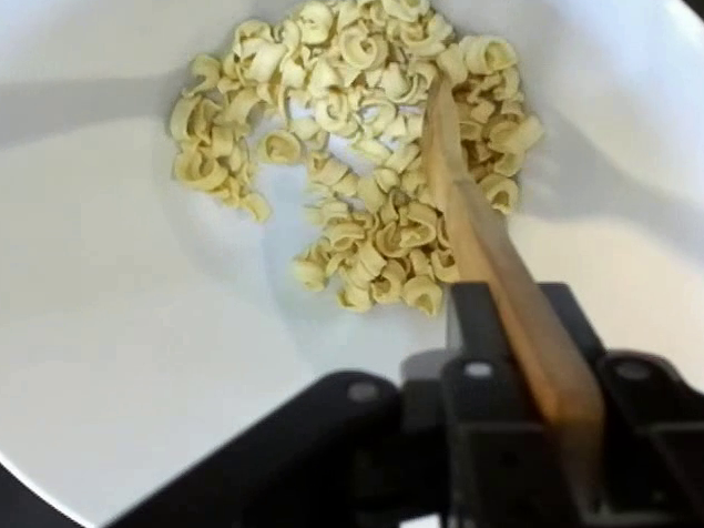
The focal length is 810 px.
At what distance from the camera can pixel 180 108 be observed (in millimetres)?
377

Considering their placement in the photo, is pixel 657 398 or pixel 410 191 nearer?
pixel 657 398

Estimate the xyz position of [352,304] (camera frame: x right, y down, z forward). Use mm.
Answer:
(0, 21, 415)

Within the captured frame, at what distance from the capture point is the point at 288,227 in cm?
41.1

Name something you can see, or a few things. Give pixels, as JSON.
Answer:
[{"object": "tan wooden spoon", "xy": [486, 237]}]

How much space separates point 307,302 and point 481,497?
1.081ft

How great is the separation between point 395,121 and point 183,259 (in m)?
0.119

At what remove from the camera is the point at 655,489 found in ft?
0.327

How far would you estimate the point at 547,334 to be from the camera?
0.138 m

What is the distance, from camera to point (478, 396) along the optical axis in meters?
0.117

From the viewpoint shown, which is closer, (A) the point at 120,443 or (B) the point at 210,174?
(A) the point at 120,443

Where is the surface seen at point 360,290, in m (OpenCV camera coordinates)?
(0.005, 0.013, 0.410)

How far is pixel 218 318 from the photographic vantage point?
395 millimetres

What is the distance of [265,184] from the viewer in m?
0.401

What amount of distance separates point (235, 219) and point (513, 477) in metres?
0.322

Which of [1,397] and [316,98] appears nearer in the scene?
[1,397]

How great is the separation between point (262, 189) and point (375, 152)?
0.196ft

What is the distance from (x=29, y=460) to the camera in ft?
1.022
